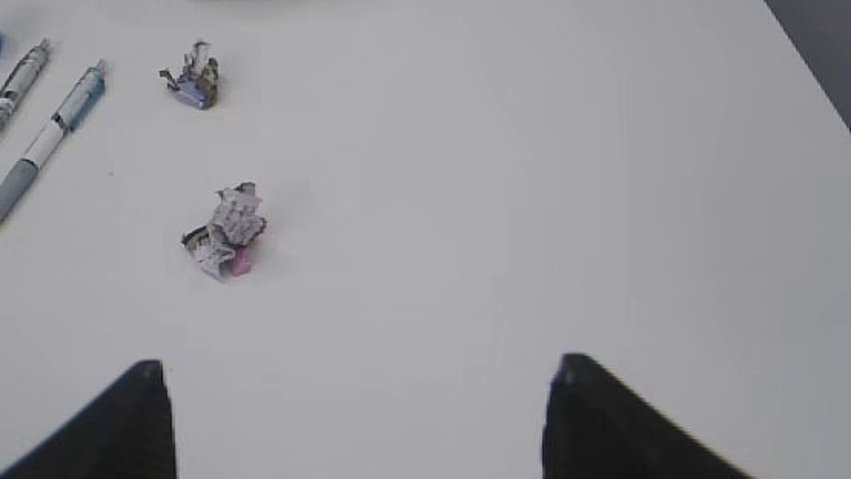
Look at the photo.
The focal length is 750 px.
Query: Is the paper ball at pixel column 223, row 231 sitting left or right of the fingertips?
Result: left
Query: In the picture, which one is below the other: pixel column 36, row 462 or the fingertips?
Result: pixel column 36, row 462
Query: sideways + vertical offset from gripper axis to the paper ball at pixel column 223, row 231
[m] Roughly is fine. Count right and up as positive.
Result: (-0.06, -0.09)
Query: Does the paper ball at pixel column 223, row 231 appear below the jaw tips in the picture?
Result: no
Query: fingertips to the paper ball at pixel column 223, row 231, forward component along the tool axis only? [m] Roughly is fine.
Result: 0.25
